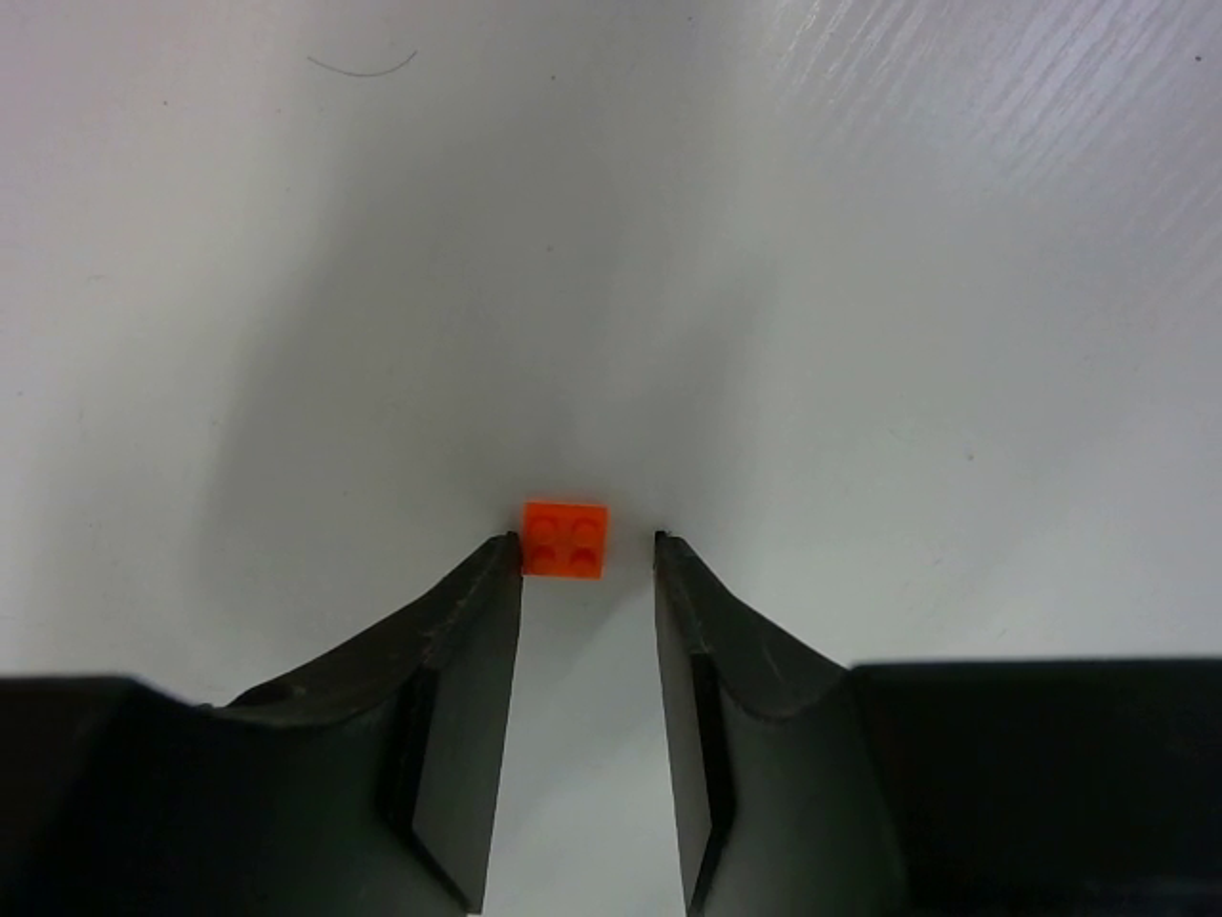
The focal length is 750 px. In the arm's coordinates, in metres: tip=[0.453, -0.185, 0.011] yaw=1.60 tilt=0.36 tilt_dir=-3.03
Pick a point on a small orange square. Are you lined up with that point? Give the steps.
Small orange square: pixel (562, 533)
Where the gripper would land: (584, 552)
Error right in the picture ≈ -0.004 m
Error up in the picture ≈ 0.004 m
Picture right, in the arm's axes = (cos(yaw), sin(yaw)) = (cos(1.60), sin(1.60)) = (-0.029, 1.000)
Picture up, in the arm's axes = (-sin(yaw), cos(yaw)) = (-1.000, -0.029)
Move = error right · picture right + error up · picture up = -0.004 · (-0.029, 1.000) + 0.004 · (-1.000, -0.029) = (-0.004, -0.004) m
Target = tip + move = (0.453, -0.185) + (-0.004, -0.004) = (0.449, -0.189) m
Length of the move = √((-0.004)² + (-0.004)²) = 0.006 m
Lined up (within 0.02 m)? 0.006 < 0.02, so yes
